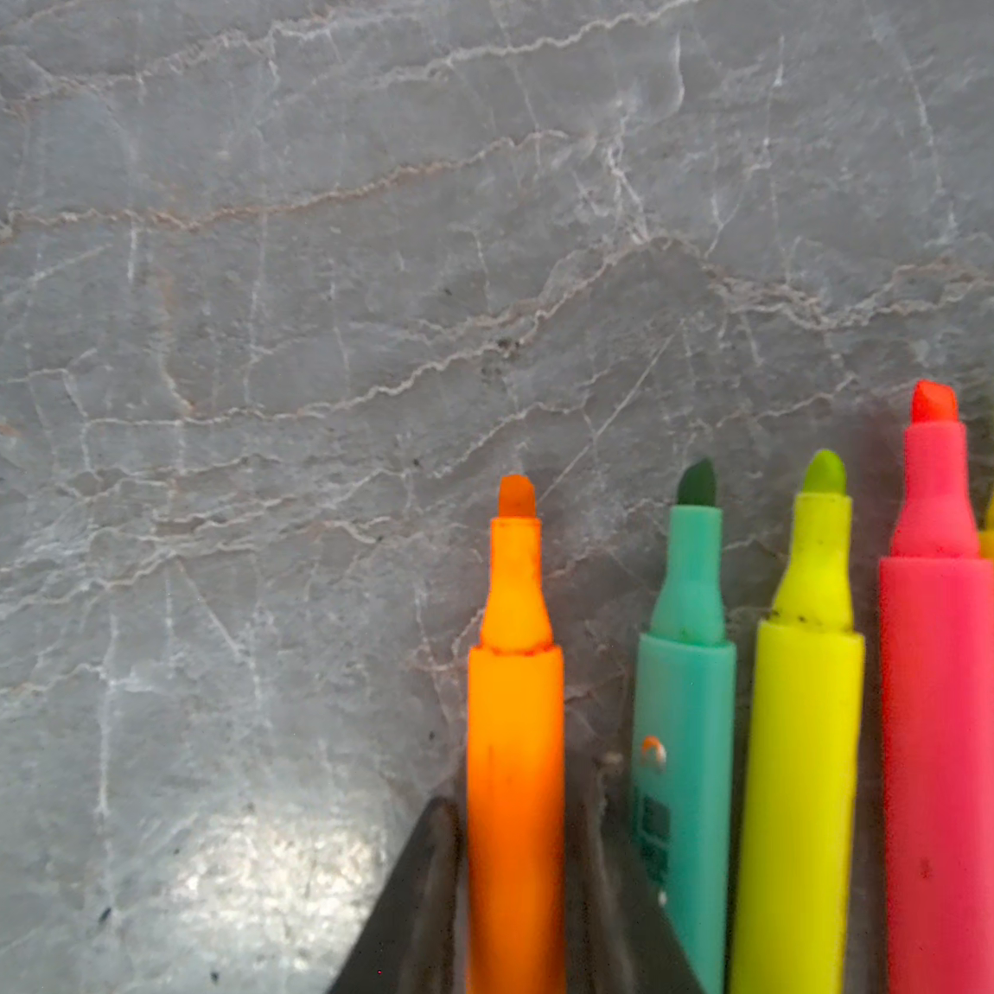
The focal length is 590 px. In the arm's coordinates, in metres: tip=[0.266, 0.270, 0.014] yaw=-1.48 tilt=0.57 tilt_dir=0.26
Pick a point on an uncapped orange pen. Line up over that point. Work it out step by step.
Uncapped orange pen: at (516, 684)
Spot straight below the gripper: (508, 833)
Gap right in the image ≈ 0.002 m
Gap up in the image ≈ 0.024 m
Image right, in the arm's axes = (cos(yaw), sin(yaw)) = (cos(-1.48), sin(-1.48)) = (0.091, -0.996)
Image up, in the arm's axes = (-sin(yaw), cos(yaw)) = (0.996, 0.091)
Move = gap right * image right + gap up * image up = 0.002 * (0.091, -0.996) + 0.024 * (0.996, 0.091) = (0.024, 0.000) m
Target = tip + move = (0.266, 0.270) + (0.024, 0.000) = (0.290, 0.270) m
Distance to move = sqrt(0.024^2 + 0.000^2) = 0.024 m
Already lined up (within 0.02 m)? 0.024 >= 0.02, so no
